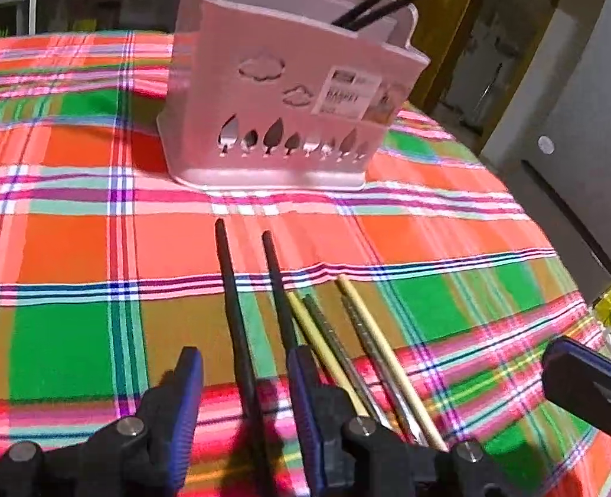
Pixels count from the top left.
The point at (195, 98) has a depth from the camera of 17.2 cm.
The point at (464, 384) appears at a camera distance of 17.6 cm.
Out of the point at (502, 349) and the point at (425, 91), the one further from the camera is the point at (425, 91).
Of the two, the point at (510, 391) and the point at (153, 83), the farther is the point at (153, 83).
